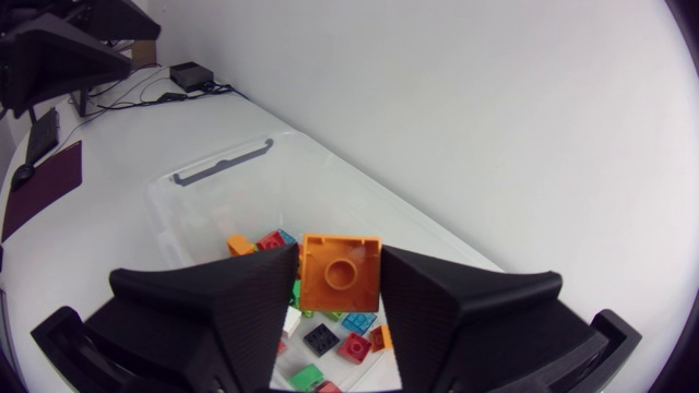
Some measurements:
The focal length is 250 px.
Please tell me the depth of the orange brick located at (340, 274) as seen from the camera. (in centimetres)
The orange brick located at (340, 274) sits about 10.3 cm away.
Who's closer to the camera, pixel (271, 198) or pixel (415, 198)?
Pixel (271, 198) is closer to the camera.
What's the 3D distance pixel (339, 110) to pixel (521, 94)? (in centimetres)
Roughly 38.4 cm in a straight line.
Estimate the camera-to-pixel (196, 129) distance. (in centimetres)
Estimated at 56.0 cm.
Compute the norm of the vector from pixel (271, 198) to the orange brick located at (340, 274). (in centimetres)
~22.5 cm
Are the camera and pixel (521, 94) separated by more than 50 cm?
No.
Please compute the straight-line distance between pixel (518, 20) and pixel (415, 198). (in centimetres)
Straight line: 40.4 cm.
